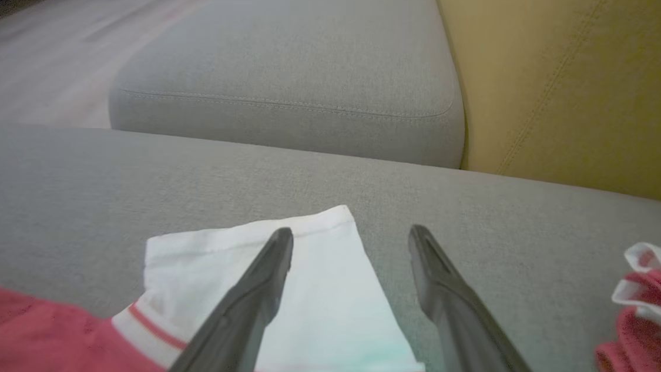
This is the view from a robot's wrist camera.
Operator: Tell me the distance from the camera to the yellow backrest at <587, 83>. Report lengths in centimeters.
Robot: 26.7 centimetres
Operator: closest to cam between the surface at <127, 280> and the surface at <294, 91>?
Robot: the surface at <127, 280>
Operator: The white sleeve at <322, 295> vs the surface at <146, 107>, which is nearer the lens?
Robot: the white sleeve at <322, 295>
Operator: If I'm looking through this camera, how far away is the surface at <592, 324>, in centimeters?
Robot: 15.0 centimetres
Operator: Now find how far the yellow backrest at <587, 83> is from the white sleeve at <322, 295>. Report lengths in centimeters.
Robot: 31.6 centimetres
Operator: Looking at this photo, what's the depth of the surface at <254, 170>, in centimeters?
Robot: 26.1 centimetres
